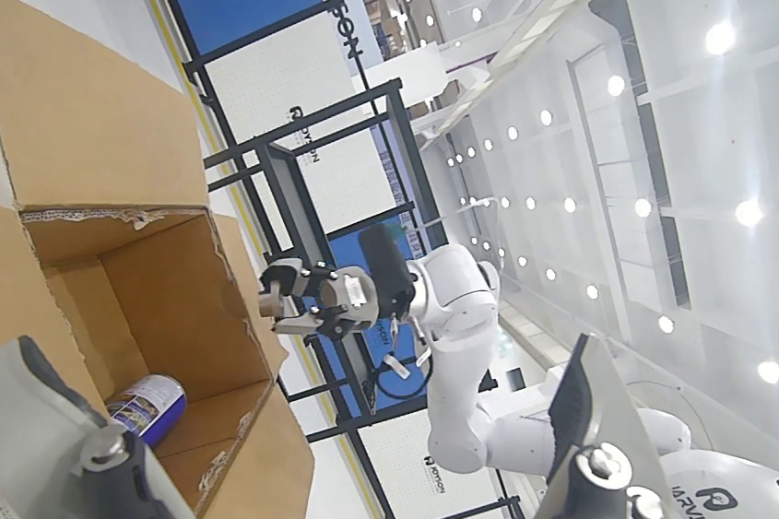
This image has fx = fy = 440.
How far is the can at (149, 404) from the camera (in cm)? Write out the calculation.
Physical size ~ 6.0 cm
Edge pixels: (127, 388), (174, 422)
Size in the image = sqrt((174 - 127)**2 + (422 - 388)**2) = 58 px
Depth = focal length * physical size / size in the image = 440 * 6.0 / 58 = 45.5 cm
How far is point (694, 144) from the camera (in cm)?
423.6
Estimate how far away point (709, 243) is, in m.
4.42
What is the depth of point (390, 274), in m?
0.43
